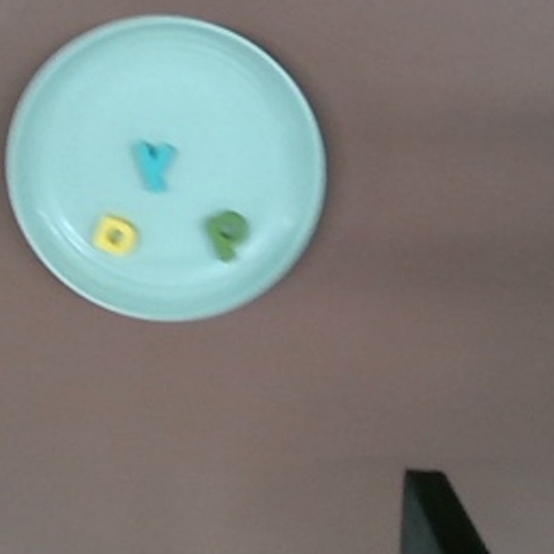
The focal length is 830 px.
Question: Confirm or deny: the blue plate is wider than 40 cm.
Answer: no

